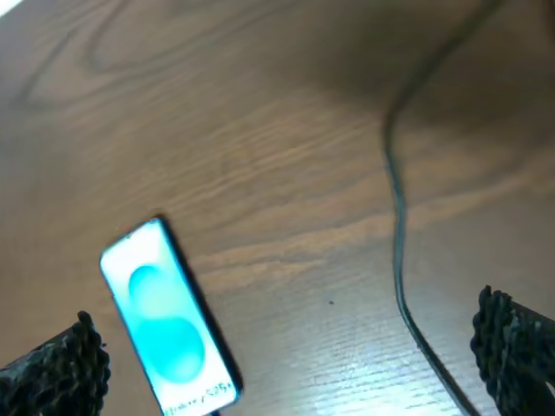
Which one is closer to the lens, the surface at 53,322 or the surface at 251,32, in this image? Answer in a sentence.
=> Of the two, the surface at 53,322 and the surface at 251,32, the one nearest the camera is the surface at 251,32.
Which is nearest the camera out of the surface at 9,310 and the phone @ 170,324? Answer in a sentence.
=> In the depth comparison of the surface at 9,310 and the phone @ 170,324, the closer one is the phone @ 170,324.
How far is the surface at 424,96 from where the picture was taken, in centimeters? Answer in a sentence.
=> The surface at 424,96 lies at roughly 25.8 cm from the camera.
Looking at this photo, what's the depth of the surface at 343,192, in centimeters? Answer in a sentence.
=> The surface at 343,192 has a depth from the camera of 27.2 cm.
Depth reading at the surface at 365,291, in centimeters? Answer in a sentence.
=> Relative to the camera, the surface at 365,291 sits at a depth of 26.4 cm.
